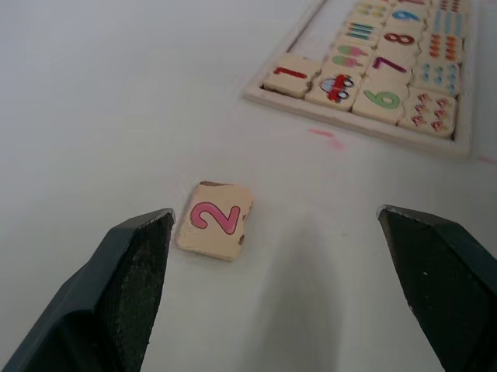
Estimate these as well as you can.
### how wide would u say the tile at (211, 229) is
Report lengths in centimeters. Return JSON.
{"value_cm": 2.6}

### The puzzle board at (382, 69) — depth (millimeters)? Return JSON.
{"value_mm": 200}

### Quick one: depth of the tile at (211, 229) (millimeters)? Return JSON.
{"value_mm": 133}

